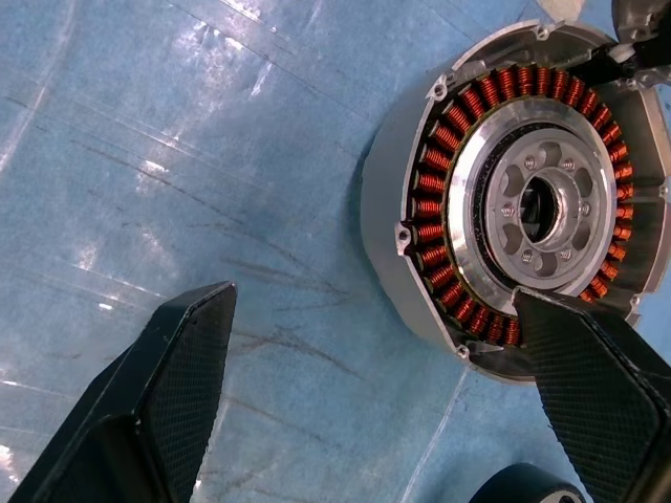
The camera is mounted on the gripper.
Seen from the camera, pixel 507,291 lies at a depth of 116mm.
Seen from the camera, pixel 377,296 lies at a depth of 139mm.
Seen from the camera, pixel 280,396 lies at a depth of 132mm.
